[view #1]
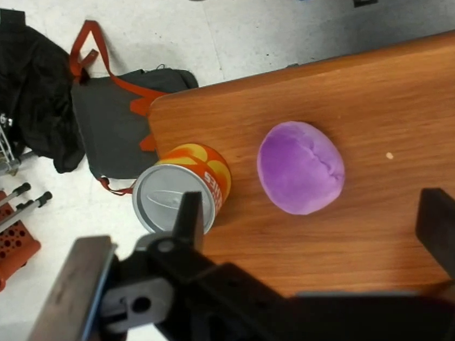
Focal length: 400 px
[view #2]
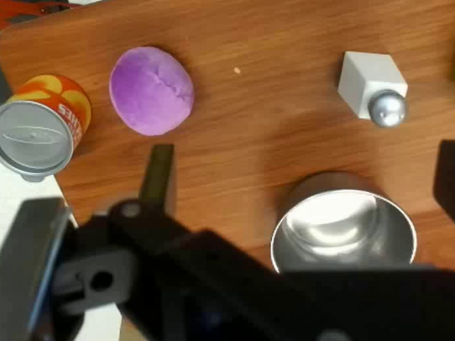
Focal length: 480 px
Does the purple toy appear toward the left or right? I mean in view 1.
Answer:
Right.
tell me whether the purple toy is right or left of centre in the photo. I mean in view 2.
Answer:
Left.
